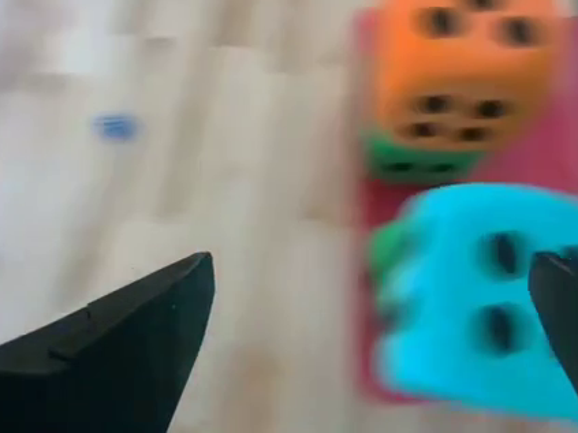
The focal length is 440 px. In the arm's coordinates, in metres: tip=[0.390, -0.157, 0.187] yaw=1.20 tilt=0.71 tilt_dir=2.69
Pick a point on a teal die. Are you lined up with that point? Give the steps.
Teal die: at (510, 299)
Going straight down, the gripper lands at: (332, 323)
Gap right in the picture ≈ 0.050 m
Gap up in the picture ≈ -0.003 m
Picture right, in the arm's axes = (cos(yaw), sin(yaw)) = (cos(1.20), sin(1.20)) = (0.362, 0.932)
Picture up, in the arm's axes = (-sin(yaw), cos(yaw)) = (-0.932, 0.362)
Move = gap right × picture right + gap up × picture up = 0.050 × (0.362, 0.932) + (-0.003) × (-0.932, 0.362) = (0.021, 0.046) m
New position = tip + move = (0.390, -0.157) + (0.021, 0.046) = (0.411, -0.111) m
Length of the move = √(0.021² + 0.046²) = 0.051 m
Lined up (within 0.02 m)? 0.051 ≥ 0.02, so no
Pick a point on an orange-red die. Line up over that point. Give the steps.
Orange-red die: at (468, 41)
Going straight down, the gripper lands at: (332, 323)
Gap right in the picture ≈ 0.048 m
Gap up in the picture ≈ 0.102 m
Picture right, in the arm's axes = (cos(yaw), sin(yaw)) = (cos(1.20), sin(1.20)) = (0.362, 0.932)
Picture up, in the arm's axes = (-sin(yaw), cos(yaw)) = (-0.932, 0.362)
Move = gap right × picture right + gap up × picture up = 0.048 × (0.362, 0.932) + 0.102 × (-0.932, 0.362) = (-0.078, 0.082) m
New position = tip + move = (0.390, -0.157) + (-0.078, 0.082) = (0.312, -0.075) m
Length of the move = √((-0.078)² + 0.082²) = 0.113 m
Lined up to begin with (within 0.02 m)? 0.113 ≥ 0.02, so no
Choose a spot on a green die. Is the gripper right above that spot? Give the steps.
Green die: at (392, 159)
Going straight down, the gripper lands at: (332, 323)
Gap right in the picture ≈ 0.035 m
Gap up in the picture ≈ 0.096 m
Picture right, in the arm's axes = (cos(yaw), sin(yaw)) = (cos(1.20), sin(1.20)) = (0.362, 0.932)
Picture up, in the arm's axes = (-sin(yaw), cos(yaw)) = (-0.932, 0.362)
Move = gap right × picture right + gap up × picture up = 0.035 × (0.362, 0.932) + 0.096 × (-0.932, 0.362) = (-0.077, 0.067) m
New position = tip + move = (0.390, -0.157) + (-0.077, 0.067) = (0.313, -0.090) m
Length of the move = √((-0.077)² + 0.067²) = 0.102 m
Lined up (within 0.02 m)? 0.102 ≥ 0.02, so no
